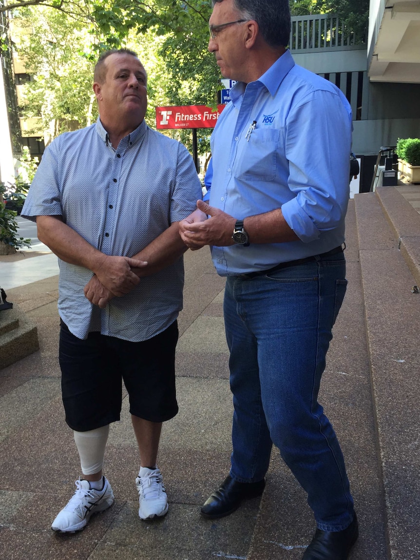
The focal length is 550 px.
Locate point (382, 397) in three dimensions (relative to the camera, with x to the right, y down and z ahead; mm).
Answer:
(983, 670, 3117)

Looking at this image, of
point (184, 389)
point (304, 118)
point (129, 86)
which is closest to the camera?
point (304, 118)

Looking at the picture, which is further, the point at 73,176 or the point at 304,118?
the point at 73,176

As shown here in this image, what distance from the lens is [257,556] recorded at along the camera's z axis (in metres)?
2.20

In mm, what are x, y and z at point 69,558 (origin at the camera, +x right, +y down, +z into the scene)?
(-598, 1187, 2330)

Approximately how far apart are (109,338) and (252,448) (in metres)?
0.83

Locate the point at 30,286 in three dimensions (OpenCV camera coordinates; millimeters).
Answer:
(-2790, 99, 8508)

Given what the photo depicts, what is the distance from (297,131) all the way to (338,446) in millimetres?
1183

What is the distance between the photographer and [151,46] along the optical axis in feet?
98.9

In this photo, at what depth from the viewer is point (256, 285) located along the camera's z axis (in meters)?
2.08

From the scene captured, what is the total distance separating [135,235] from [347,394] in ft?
6.63

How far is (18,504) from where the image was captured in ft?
8.94

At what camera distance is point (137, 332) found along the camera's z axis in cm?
246

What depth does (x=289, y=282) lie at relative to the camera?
200 centimetres

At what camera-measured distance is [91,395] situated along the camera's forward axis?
2521 millimetres

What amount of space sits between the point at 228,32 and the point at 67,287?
1.31m

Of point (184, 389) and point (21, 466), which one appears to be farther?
point (184, 389)

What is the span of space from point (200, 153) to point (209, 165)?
111ft

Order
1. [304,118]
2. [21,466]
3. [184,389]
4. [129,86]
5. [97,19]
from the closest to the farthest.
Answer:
[304,118], [129,86], [21,466], [184,389], [97,19]

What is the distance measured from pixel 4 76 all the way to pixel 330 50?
2333 cm

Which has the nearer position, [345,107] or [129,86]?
[345,107]

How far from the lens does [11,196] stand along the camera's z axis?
8.94m

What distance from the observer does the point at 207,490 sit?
9.00 ft
